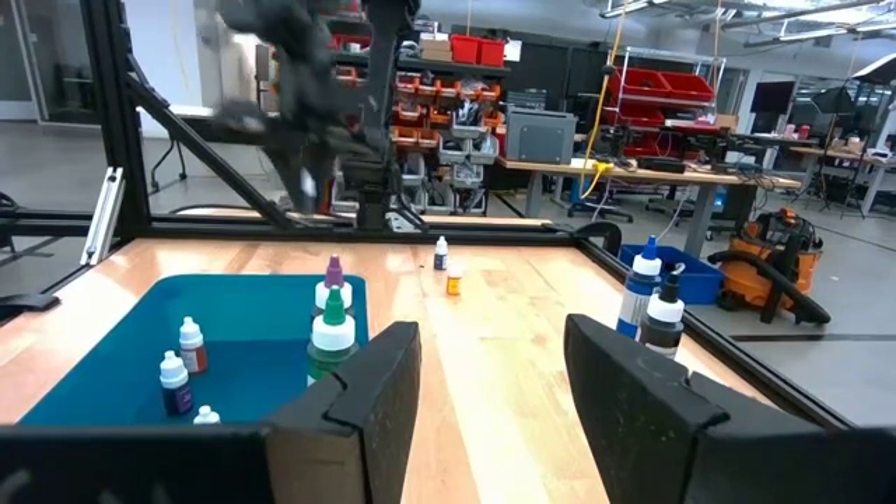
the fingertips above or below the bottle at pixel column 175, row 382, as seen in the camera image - Above.
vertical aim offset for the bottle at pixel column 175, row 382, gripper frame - 149 millimetres down.
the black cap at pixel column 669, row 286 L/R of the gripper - Right.
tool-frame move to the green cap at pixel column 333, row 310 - 86 millimetres to the left; 82 millimetres down; 168 millimetres forward.
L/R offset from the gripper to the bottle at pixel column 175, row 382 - 211 millimetres to the left.
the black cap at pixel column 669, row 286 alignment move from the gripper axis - 177 millimetres to the right; 105 millimetres down.
